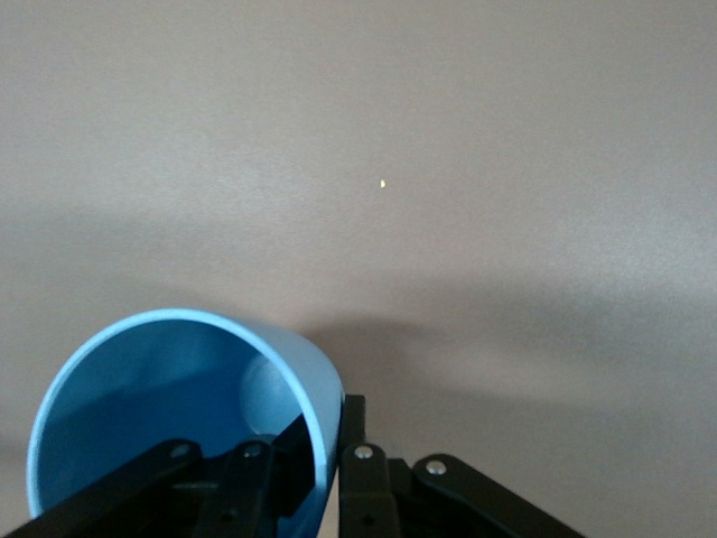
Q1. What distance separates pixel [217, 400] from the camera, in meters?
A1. 0.198 m

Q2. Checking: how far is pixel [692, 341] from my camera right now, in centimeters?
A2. 20.5 cm

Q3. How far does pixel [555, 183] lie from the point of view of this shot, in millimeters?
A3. 205 mm

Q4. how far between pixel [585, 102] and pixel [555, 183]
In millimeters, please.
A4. 40 mm

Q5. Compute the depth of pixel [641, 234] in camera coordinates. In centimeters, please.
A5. 20.4 cm

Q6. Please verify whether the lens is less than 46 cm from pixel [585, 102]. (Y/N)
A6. Y

